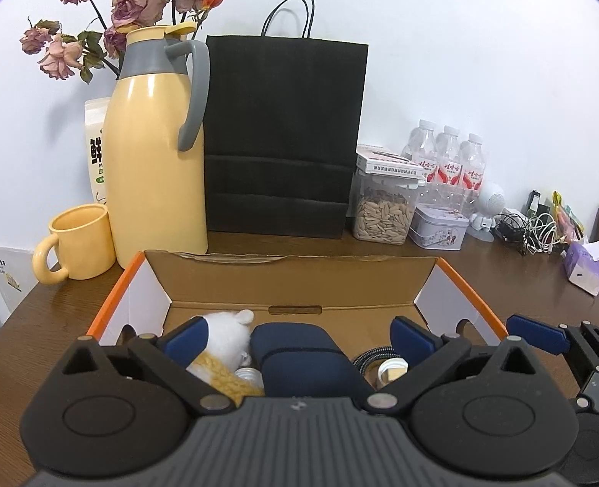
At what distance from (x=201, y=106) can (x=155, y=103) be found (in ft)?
0.195

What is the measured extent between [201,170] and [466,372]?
13.93 inches

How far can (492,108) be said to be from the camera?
49.2 cm

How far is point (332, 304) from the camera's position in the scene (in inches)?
12.43

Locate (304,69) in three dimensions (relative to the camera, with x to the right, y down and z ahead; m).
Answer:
(0.008, -0.261, 0.372)

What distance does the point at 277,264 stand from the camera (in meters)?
0.283

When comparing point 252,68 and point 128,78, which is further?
point 252,68

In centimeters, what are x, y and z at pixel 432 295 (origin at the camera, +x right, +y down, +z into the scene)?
(15.4, 6.0, 30.1)

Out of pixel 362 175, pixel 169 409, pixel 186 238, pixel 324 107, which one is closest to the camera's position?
pixel 169 409

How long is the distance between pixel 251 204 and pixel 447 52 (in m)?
0.513

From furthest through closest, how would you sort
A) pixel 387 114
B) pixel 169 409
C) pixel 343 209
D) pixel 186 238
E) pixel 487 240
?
pixel 487 240 > pixel 387 114 > pixel 343 209 > pixel 186 238 > pixel 169 409

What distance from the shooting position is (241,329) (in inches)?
8.77

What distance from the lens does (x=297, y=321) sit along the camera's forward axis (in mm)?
295

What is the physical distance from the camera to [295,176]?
0.443m

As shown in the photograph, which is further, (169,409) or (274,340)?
(274,340)

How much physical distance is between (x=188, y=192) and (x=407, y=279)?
281mm

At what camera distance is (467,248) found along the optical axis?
0.512 metres

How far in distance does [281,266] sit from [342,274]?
0.215 ft

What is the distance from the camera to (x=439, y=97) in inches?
19.16

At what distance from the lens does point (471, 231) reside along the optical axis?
22.87 inches

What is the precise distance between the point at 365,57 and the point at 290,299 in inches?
14.01

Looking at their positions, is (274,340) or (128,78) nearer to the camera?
(274,340)

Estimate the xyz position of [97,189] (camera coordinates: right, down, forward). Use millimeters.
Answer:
(-313, -85, 357)
